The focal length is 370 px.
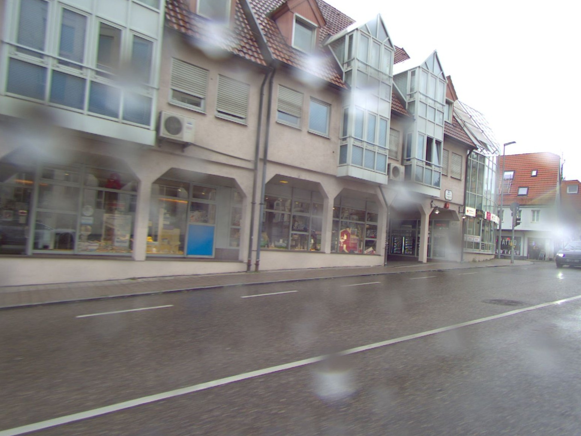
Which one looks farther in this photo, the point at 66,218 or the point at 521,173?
the point at 521,173

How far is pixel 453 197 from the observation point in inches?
765

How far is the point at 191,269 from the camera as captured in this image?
1099 centimetres

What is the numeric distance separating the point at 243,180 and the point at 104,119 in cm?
433

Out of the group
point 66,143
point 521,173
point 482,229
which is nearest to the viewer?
point 66,143

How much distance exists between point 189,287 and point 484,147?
20089 mm

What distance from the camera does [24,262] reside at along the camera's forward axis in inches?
342

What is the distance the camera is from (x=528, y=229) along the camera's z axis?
38227 mm

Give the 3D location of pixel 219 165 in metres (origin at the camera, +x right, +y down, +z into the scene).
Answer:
(-2.15, -1.55, 11.47)

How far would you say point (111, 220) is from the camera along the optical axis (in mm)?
12180

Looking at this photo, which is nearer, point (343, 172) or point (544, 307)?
point (544, 307)

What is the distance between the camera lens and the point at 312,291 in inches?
541

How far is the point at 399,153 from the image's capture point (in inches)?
652

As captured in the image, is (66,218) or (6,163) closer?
(6,163)

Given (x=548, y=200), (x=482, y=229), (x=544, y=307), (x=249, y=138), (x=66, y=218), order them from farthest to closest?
(x=548, y=200) → (x=482, y=229) → (x=66, y=218) → (x=249, y=138) → (x=544, y=307)

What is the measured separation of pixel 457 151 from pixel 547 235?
26388 mm

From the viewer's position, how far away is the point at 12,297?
27.8 feet

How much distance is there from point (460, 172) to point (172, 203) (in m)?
15.0

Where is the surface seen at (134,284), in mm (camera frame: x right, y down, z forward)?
(-4128, 1687, 9968)

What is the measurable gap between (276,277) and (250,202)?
2648 mm

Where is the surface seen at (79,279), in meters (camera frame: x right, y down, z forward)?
(-5.14, 1.44, 9.27)

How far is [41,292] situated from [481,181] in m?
21.9

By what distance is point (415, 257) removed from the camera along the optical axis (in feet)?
59.2
